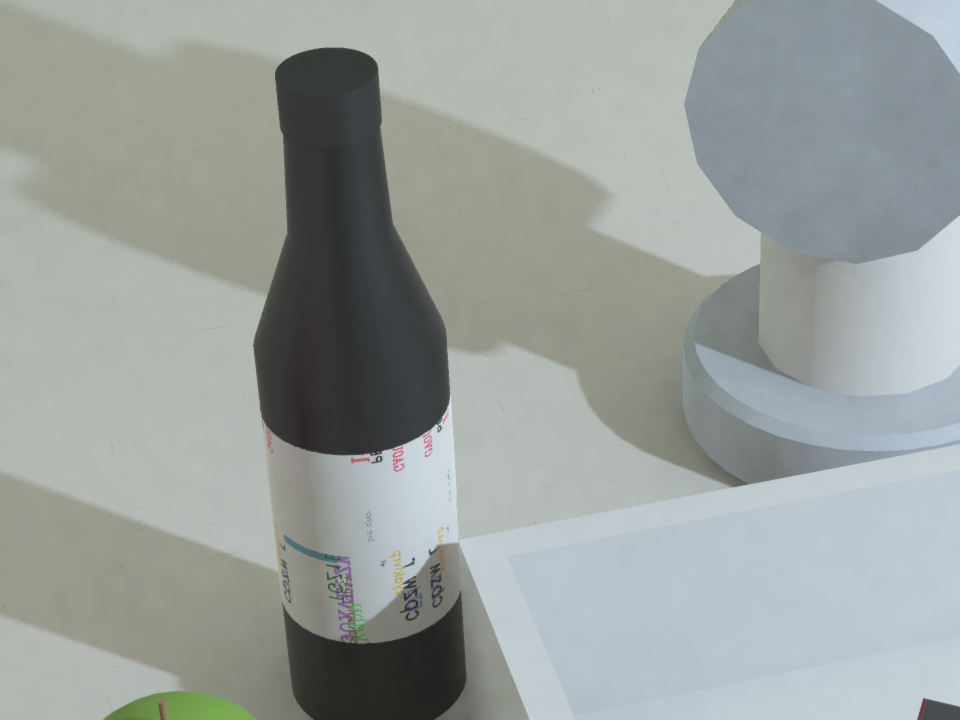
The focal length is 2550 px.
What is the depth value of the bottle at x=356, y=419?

772 mm

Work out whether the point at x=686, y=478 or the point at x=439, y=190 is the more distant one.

The point at x=439, y=190

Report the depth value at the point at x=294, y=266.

764 mm

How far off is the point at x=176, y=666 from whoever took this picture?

878 mm

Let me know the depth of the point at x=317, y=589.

815 mm

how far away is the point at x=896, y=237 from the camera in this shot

868 mm

